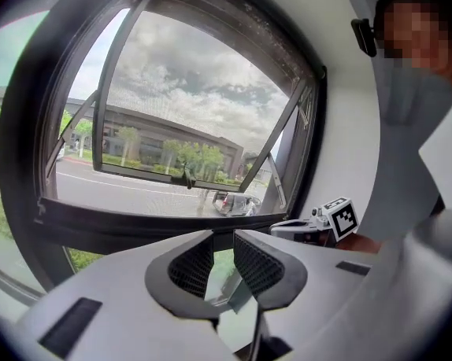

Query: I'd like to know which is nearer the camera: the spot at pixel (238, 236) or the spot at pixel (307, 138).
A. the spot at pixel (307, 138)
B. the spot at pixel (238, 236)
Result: B
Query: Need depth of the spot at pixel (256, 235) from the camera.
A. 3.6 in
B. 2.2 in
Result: A
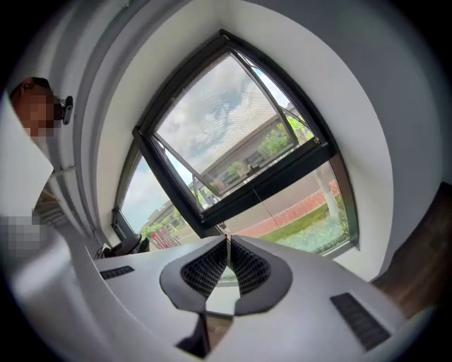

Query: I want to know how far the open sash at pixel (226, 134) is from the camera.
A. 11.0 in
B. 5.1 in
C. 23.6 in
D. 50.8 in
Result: C
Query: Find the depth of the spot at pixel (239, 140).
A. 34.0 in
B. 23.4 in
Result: B
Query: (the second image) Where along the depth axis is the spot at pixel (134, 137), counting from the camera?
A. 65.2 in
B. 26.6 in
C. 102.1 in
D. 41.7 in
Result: B
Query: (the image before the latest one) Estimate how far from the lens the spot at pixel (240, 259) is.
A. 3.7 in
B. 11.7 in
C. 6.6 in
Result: A
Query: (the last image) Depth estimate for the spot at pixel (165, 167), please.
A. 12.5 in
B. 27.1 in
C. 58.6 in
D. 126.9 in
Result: B
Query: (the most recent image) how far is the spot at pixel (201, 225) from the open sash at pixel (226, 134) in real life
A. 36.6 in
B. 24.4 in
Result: B
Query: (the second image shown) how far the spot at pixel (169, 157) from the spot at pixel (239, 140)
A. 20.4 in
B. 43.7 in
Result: A
